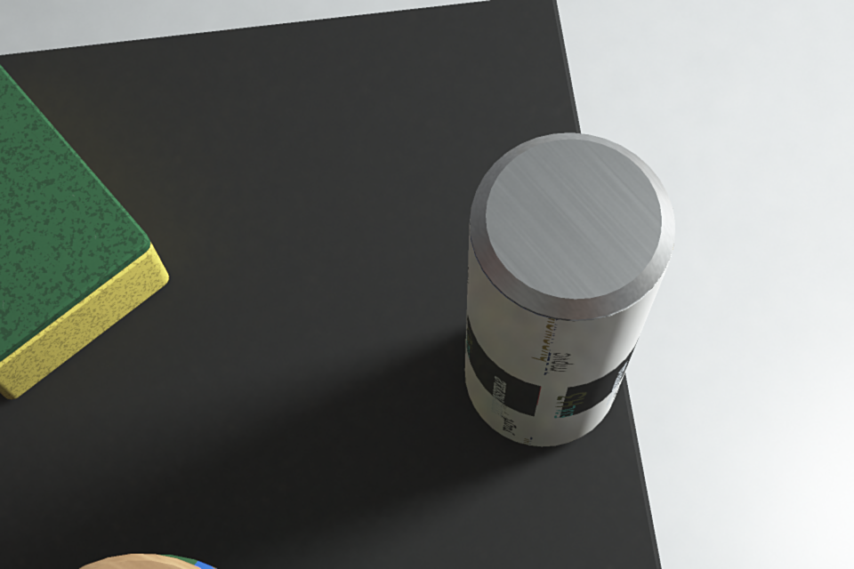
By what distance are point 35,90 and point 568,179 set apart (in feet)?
0.840

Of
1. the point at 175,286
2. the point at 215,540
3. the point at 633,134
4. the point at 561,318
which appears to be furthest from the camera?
the point at 633,134

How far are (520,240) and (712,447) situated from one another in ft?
3.127

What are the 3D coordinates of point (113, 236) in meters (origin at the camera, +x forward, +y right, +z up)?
(0.440, -0.106, 0.016)

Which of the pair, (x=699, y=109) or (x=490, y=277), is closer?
(x=490, y=277)

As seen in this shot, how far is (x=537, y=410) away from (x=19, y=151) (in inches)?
7.92

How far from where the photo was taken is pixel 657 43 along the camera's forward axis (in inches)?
55.21

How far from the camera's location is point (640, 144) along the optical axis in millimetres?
1358

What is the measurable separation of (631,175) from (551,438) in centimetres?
12.6

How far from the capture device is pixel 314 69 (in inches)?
19.91

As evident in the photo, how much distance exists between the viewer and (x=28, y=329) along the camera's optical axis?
1.406 ft

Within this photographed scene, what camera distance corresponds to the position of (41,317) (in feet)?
1.410

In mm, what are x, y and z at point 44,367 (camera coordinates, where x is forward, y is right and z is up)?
(454, -133, -29)

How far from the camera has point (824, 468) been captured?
48.34 inches

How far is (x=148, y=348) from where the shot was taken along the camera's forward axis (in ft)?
1.525

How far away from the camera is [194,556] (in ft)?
1.434

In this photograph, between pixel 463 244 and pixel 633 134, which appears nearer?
pixel 463 244

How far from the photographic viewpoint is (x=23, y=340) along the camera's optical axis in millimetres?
430

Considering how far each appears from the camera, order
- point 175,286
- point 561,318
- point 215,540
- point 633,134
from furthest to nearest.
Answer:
point 633,134 > point 175,286 > point 215,540 > point 561,318

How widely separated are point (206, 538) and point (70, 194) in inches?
4.96

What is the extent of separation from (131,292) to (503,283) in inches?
6.98

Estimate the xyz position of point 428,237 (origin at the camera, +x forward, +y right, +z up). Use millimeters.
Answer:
(479, 0, 17)
